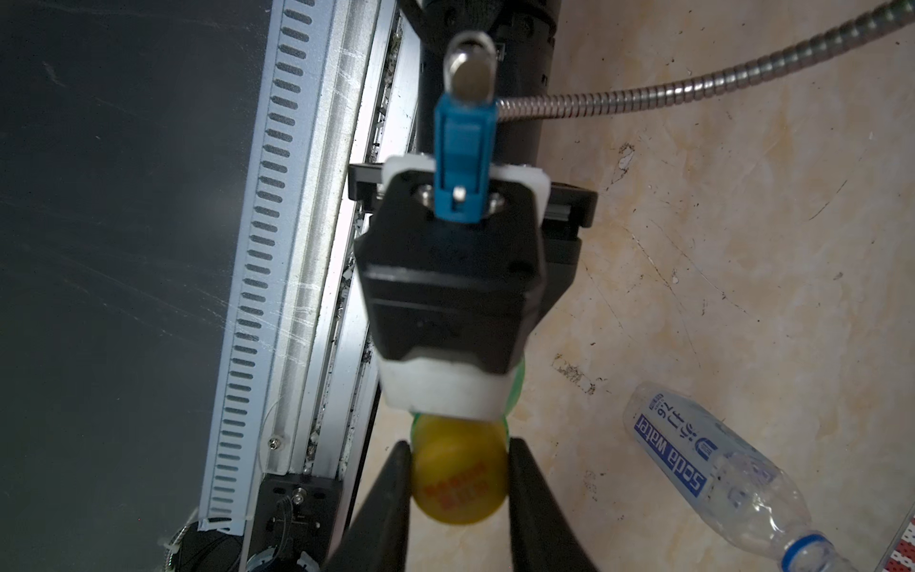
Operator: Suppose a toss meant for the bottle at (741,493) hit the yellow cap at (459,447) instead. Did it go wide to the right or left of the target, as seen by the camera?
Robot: left
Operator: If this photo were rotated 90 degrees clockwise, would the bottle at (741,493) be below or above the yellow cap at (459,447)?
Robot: below
